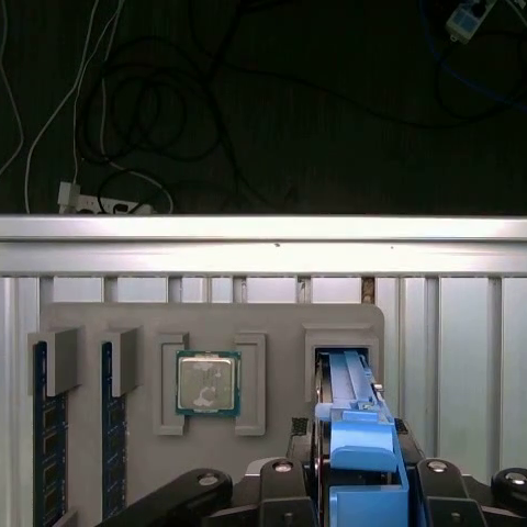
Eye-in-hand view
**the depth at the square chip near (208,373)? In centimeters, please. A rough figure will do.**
25cm

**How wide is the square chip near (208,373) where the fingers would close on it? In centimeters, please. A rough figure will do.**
4cm

